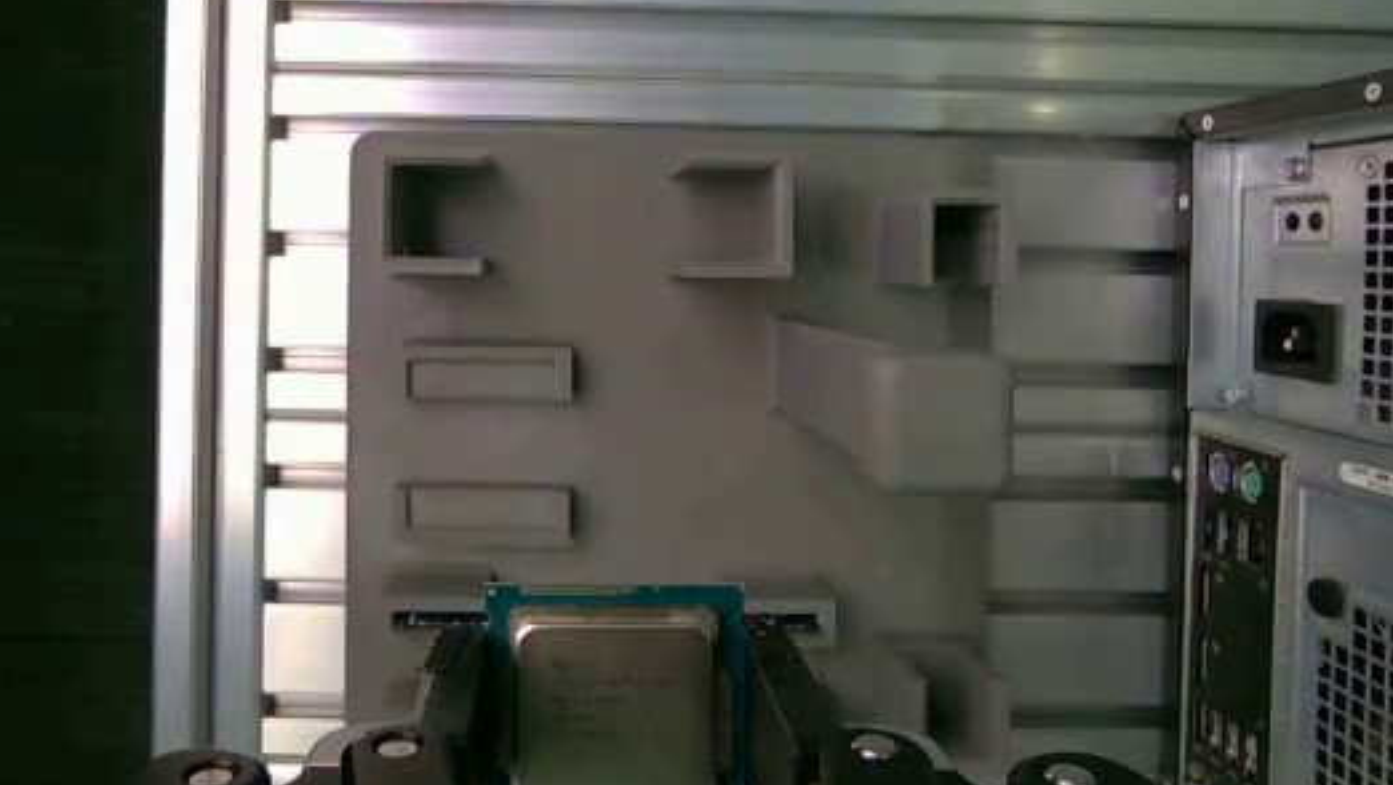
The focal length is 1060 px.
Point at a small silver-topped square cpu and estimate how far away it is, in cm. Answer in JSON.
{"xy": [615, 759], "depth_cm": 14.1}
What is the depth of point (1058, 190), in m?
0.365
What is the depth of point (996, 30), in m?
0.365
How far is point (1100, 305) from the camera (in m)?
0.365
